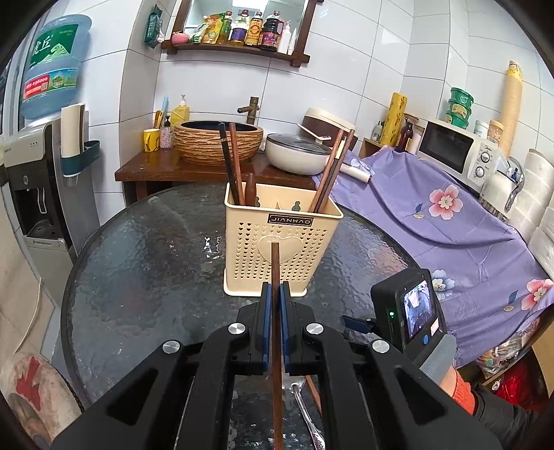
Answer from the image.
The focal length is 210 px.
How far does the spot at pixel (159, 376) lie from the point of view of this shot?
4.9 cm
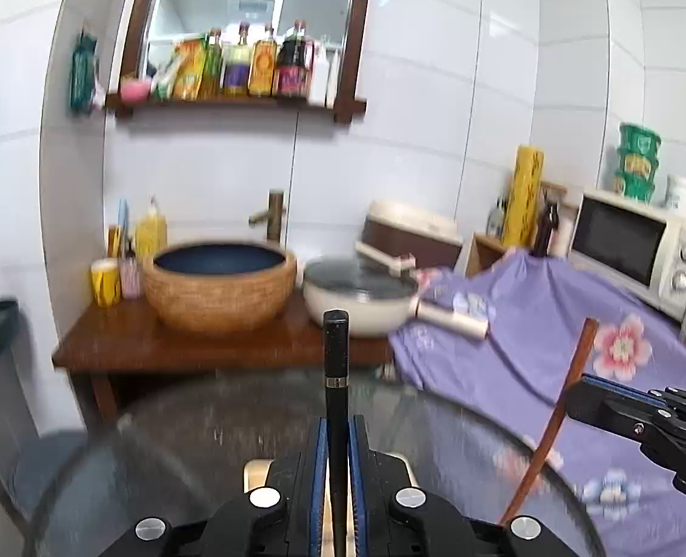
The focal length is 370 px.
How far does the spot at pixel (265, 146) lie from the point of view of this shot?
106.9 cm
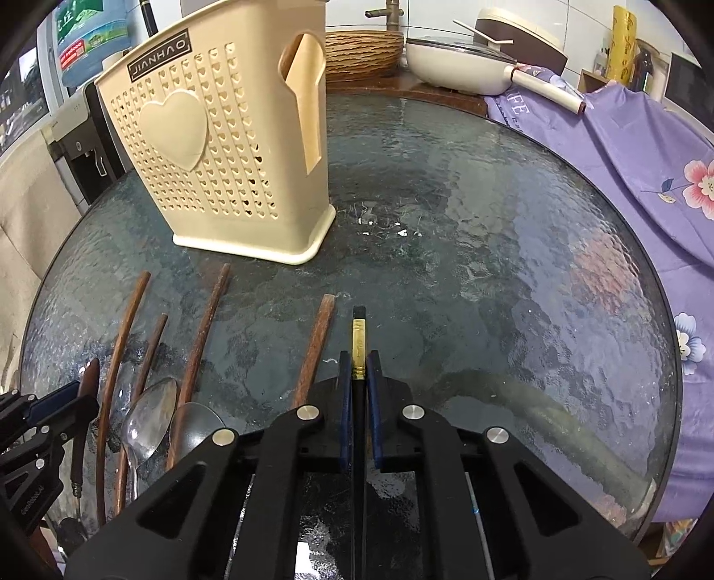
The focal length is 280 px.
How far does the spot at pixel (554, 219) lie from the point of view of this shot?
20.6 cm
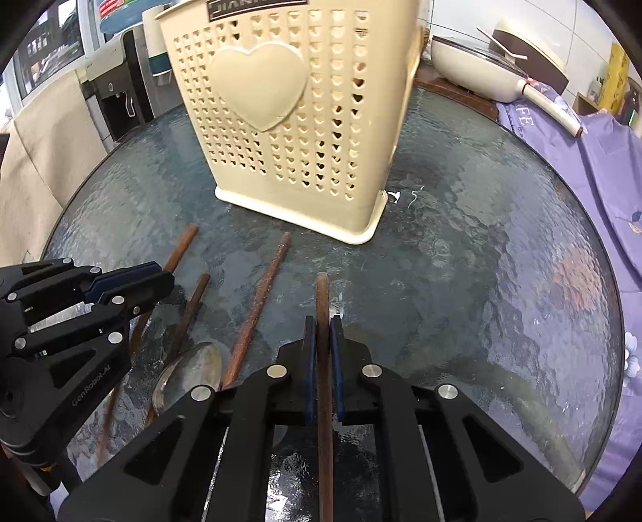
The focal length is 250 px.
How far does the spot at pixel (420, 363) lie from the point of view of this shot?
12.0 cm
